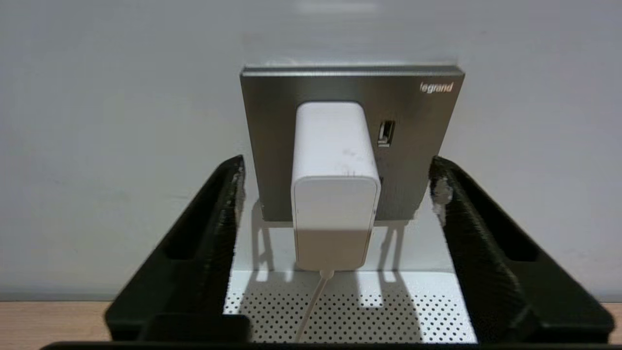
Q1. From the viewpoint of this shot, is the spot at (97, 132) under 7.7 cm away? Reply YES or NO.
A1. NO

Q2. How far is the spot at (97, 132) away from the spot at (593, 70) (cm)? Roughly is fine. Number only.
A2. 22

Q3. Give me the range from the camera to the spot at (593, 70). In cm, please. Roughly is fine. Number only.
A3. 13

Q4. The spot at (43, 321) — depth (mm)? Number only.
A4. 238

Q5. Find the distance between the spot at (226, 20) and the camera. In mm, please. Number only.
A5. 115

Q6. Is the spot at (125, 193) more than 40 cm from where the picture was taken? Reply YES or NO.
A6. NO

